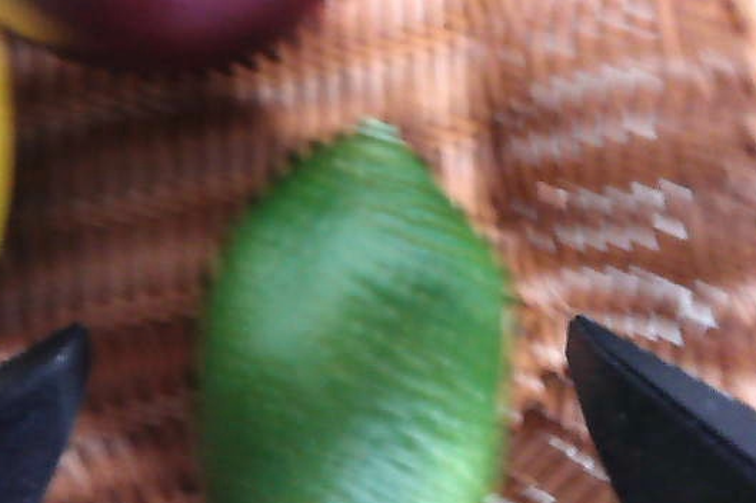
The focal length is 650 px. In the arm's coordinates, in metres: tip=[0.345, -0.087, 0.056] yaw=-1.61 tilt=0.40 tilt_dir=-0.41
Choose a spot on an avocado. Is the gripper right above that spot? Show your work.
Avocado: at (356, 330)
Where the gripper would land: (335, 337)
Gap right in the picture ≈ 0.000 m
Gap up in the picture ≈ 0.006 m
Picture right, in the arm's axes = (cos(yaw), sin(yaw)) = (cos(-1.61), sin(-1.61)) = (-0.039, -0.999)
Picture up, in the arm's axes = (-sin(yaw), cos(yaw)) = (0.999, -0.039)
Move = gap right × picture right + gap up × picture up = 0.000 × (-0.039, -0.999) + 0.006 × (0.999, -0.039) = (0.006, 0.000) m
Goal = tip + move = (0.345, -0.087) + (0.006, 0.000) = (0.351, -0.087) m
Length of the move = √(0.006² + 0.000²) = 0.006 m
Lined up (within 0.02 m)? 0.006 < 0.02, so yes
